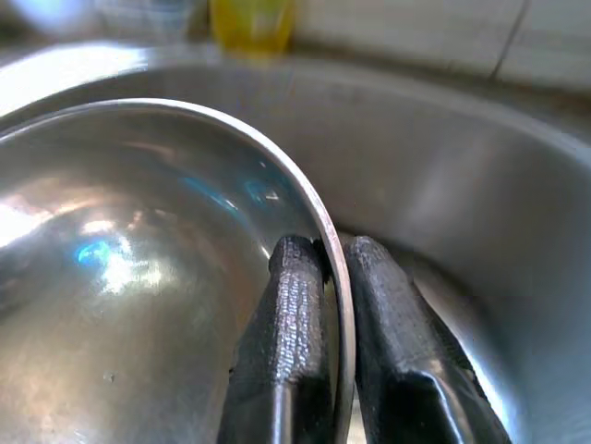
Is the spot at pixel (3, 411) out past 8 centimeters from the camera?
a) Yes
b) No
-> a)
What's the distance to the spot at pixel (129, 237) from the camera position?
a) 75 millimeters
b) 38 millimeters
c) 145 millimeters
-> c)
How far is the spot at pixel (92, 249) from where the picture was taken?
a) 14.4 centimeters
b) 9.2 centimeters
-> a)
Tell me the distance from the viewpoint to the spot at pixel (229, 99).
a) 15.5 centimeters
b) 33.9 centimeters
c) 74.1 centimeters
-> b)
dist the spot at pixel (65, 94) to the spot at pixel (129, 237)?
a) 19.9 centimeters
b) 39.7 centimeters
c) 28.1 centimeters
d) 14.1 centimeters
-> a)
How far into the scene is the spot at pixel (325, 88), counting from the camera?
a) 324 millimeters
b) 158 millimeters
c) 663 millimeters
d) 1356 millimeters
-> a)
